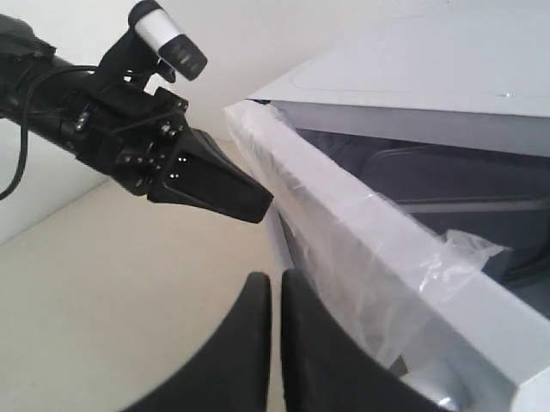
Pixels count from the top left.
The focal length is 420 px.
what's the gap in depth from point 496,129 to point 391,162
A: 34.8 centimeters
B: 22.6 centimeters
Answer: B
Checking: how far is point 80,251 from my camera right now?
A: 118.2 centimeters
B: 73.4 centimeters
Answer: B
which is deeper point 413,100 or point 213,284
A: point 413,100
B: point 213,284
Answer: B
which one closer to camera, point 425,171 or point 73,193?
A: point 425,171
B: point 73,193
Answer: A
